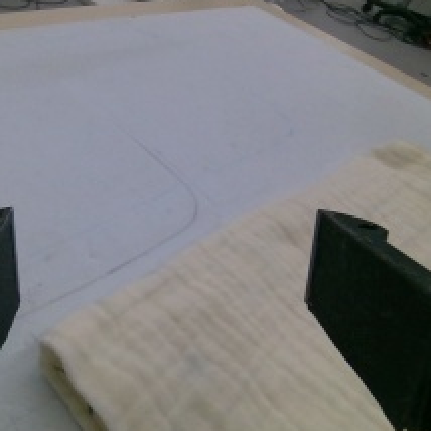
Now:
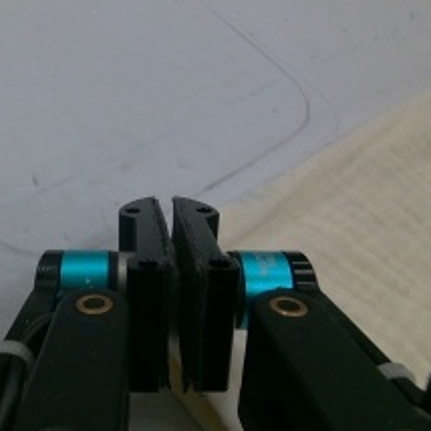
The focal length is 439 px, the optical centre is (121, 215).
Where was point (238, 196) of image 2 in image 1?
[133, 275]
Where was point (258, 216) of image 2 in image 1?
[147, 290]
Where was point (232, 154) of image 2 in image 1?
[132, 244]
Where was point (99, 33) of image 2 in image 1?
[39, 156]
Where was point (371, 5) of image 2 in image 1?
[258, 123]
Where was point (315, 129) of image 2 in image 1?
[199, 223]
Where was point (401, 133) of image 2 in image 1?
[268, 224]
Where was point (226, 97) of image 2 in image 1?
[132, 201]
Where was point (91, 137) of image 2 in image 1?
[26, 236]
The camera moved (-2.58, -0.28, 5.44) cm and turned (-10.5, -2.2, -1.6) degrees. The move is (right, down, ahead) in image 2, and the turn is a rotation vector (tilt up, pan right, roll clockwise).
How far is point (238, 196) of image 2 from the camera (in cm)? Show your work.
In image 1: (133, 275)
Lens distortion: small
Without the rotation = (133, 275) rotated by (10.5, 2.2, 1.6) degrees = (149, 195)
Shift in x = 149 - 238 = -89 px
Pixels from centre = 149 - 121 = 28 px
Depth = (focal length × move right - pixels from centre × move ahead) / shift = (439 × (-2.58) - 28 × 5.44) / (-89) = (-1132.62 - 152.32) / (-89) = -1284.94 / (-89) = 14.4 cm
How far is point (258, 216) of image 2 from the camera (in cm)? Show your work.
In image 1: (147, 290)
Lens distortion: small
Without the rotation = (147, 290) rotated by (10.5, 2.2, 1.6) degrees = (163, 210)
Shift in x = 163 - 258 = -95 px
Pixels from centre = 163 - 121 = 42 px
Depth = (focal length × move right - pixels from centre × move ahead) / shift = (439 × (-2.58) - 42 × 5.44) / (-95) = (-1132.62 - 228.48) / (-95) = -1361.1 / (-95) = 14.3 cm
